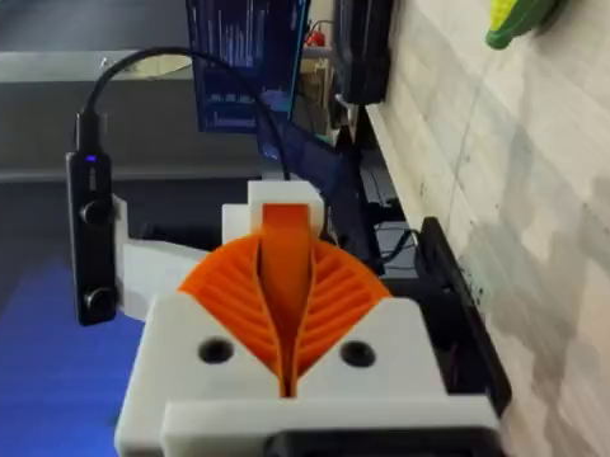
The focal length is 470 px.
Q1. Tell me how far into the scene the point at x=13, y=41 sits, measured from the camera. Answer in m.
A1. 2.6

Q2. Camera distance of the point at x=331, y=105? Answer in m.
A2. 1.4

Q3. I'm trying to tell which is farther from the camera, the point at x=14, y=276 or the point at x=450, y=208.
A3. point at x=14, y=276

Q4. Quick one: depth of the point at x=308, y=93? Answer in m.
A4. 1.5

